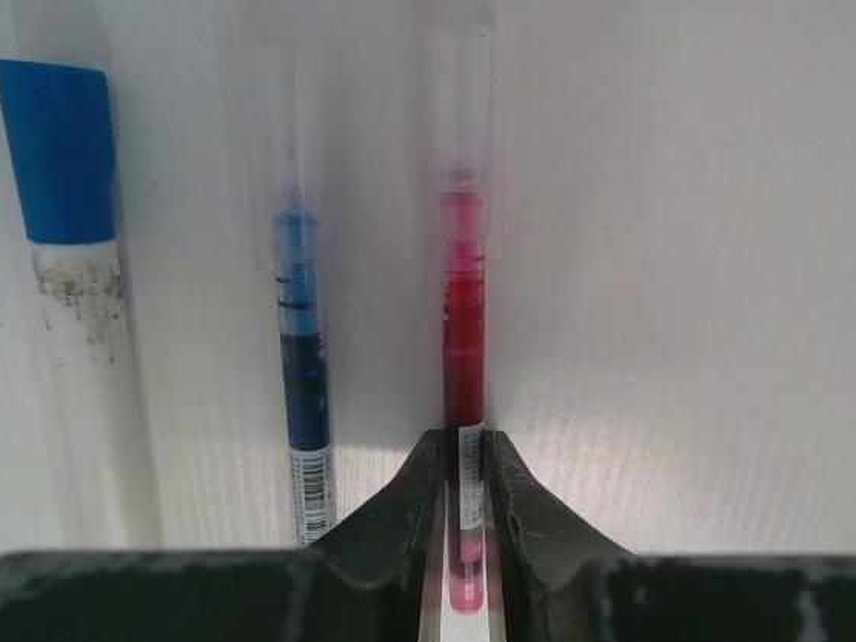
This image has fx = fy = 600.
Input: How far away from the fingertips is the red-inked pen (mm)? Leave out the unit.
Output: 91
